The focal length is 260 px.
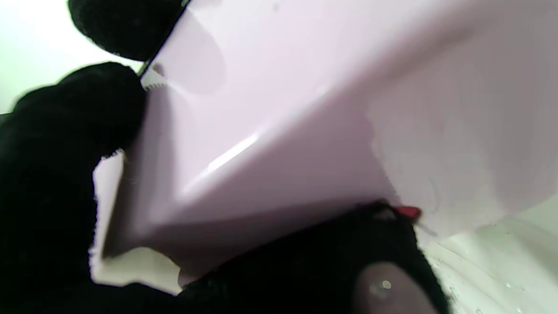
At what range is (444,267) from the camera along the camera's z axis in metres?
0.273

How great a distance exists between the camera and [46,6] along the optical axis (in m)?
0.919

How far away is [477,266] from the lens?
21.8 cm

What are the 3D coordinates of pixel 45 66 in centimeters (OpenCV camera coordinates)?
(-106.9, -41.5, 115.0)

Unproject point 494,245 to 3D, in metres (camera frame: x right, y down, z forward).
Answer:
(0.164, 0.067, 0.196)

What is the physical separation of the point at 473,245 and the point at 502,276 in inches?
1.36

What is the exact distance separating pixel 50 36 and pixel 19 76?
0.365 metres

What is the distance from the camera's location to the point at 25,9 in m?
0.928

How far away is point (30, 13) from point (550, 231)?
147.2cm

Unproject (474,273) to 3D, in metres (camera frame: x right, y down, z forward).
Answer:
(0.169, 0.101, 0.222)

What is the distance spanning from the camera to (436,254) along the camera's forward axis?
0.287 metres

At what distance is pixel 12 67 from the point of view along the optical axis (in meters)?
1.148

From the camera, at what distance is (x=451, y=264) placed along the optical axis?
260mm

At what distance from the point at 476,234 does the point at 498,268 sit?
0.030 m

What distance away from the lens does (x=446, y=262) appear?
270 mm

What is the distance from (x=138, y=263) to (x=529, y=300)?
0.234 metres

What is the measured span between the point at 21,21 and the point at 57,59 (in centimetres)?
17.9

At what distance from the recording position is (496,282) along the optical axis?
19.6cm
